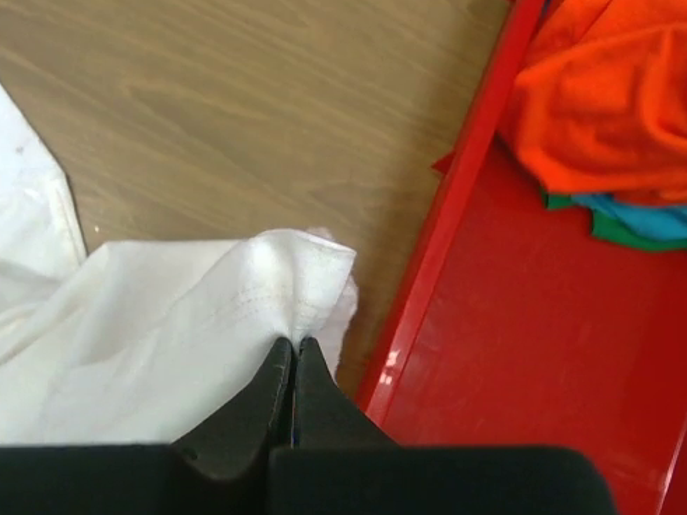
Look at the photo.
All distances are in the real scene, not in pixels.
**Question:** How far is pixel (x=90, y=83) from pixel (x=628, y=156)? No need to be exact. Tell me briefly.
**Answer:** Somewhere around 345 millimeters.

**Question:** So how far is pixel (x=533, y=374) from pixel (x=462, y=427)? No need to be exact. Tell me briefly.
**Answer:** approx 67 millimeters

**Question:** Depth of pixel (x=90, y=83) from the viewer? No need to be exact. Tell me briefly.
**Answer:** That's 346 millimeters.

**Question:** What's the depth of pixel (x=21, y=59) in this frame? No need to be exact. Tell me briefly.
**Answer:** Somewhere near 337 millimeters.

**Question:** What is the distance between the camera and pixel (x=533, y=374)? No need to be exact. Tell me briefly.
**Answer:** Around 402 millimeters.

**Question:** What's the z-distance of pixel (x=628, y=156) from the camera? No need to be exact. Tell me briefly.
**Answer:** It's about 356 millimeters away.

